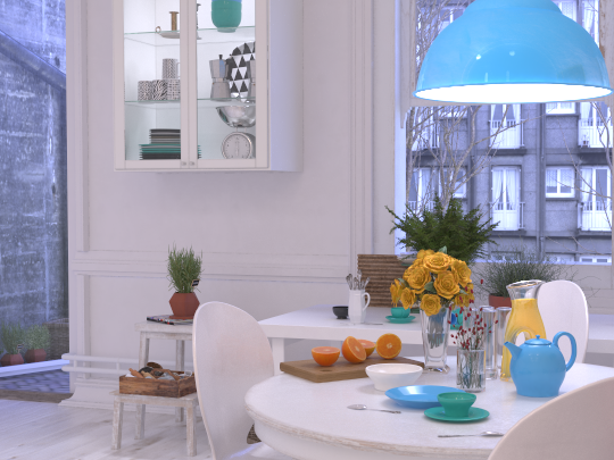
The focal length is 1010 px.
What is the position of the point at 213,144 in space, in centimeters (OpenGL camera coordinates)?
(-43, 39, -471)

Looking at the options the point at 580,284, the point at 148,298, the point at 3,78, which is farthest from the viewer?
the point at 3,78

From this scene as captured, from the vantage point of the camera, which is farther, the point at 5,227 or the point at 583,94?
the point at 5,227

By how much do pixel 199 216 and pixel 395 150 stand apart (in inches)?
42.6

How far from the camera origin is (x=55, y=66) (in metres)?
6.42

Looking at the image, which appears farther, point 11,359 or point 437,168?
point 437,168

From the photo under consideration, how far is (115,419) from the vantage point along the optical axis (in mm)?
4515

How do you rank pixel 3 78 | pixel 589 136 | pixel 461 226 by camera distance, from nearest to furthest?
1. pixel 461 226
2. pixel 3 78
3. pixel 589 136

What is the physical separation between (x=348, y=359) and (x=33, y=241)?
3977mm

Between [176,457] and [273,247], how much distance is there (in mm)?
1184

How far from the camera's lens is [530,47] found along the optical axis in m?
2.58

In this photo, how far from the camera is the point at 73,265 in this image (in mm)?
5460

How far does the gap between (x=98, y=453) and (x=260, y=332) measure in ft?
6.29

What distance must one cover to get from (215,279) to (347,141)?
995 mm

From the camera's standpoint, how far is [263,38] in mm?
4590

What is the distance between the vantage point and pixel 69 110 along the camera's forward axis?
552 cm

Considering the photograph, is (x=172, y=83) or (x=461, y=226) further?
(x=172, y=83)

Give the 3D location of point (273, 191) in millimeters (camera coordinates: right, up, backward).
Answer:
(-164, 192, -5033)

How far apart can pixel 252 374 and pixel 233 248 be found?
2.36 m

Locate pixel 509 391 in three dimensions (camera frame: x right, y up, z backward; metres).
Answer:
(0.51, -0.41, -2.52)

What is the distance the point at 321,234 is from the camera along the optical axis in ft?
16.2

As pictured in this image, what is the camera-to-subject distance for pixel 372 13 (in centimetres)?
482

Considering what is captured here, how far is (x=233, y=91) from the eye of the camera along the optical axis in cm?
466
